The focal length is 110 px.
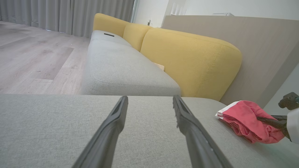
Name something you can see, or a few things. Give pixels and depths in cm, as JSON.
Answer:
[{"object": "garment", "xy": [243, 116], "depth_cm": 32.8}, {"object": "wooden floor", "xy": [35, 56], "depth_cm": 123.9}]

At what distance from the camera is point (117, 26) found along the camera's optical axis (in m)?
2.44

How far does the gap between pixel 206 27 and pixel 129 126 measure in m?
1.16

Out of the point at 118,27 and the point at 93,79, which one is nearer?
the point at 93,79

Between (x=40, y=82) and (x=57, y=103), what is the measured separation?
900mm

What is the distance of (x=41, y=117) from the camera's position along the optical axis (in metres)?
0.21

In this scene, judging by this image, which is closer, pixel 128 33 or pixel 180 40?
pixel 180 40

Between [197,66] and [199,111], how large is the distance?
390mm

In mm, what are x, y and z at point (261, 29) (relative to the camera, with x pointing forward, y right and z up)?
(672, 697, 371)

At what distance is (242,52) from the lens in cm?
76.0

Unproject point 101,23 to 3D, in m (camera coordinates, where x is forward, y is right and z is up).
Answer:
(2.365, -1.015, 1.395)

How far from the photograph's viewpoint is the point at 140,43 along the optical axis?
1600 millimetres

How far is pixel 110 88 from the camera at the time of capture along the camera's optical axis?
0.52m

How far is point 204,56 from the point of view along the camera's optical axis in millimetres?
678

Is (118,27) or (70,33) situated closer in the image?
(118,27)

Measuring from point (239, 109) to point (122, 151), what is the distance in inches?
14.26

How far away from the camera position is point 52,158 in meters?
0.16

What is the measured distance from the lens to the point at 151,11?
2.06m
